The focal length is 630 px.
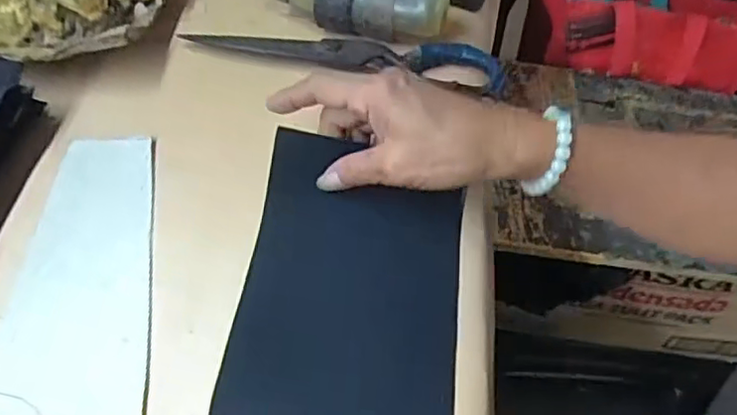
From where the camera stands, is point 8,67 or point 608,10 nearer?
point 8,67

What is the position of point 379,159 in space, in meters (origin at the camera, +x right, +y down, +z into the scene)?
(0.006, -0.026, 0.342)

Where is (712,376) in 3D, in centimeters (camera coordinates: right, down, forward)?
(42.9, 21.0, 77.1)

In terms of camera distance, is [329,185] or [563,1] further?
[563,1]

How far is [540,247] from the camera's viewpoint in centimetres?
52.9

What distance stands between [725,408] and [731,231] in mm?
550

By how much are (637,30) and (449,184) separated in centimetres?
50.1

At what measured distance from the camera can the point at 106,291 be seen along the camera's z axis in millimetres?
347

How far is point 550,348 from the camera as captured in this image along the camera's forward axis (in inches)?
29.17

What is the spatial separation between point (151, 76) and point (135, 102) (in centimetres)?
2.3

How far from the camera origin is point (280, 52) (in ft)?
1.475

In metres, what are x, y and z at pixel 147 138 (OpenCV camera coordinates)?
(-0.139, -0.044, 0.408)

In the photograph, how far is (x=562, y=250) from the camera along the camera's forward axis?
1.742 feet

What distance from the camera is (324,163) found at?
1.225 feet

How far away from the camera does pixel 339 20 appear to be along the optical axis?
1.466ft

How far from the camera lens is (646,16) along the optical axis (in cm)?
70.1

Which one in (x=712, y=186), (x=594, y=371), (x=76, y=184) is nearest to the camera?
(x=712, y=186)

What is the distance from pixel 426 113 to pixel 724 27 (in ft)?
1.861

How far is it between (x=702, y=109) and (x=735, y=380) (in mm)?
336

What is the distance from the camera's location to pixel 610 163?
1.082 feet

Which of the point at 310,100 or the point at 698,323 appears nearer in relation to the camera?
the point at 310,100

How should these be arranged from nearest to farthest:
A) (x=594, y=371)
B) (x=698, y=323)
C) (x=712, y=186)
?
(x=712, y=186)
(x=698, y=323)
(x=594, y=371)

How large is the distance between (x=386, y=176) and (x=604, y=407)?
59.9 cm
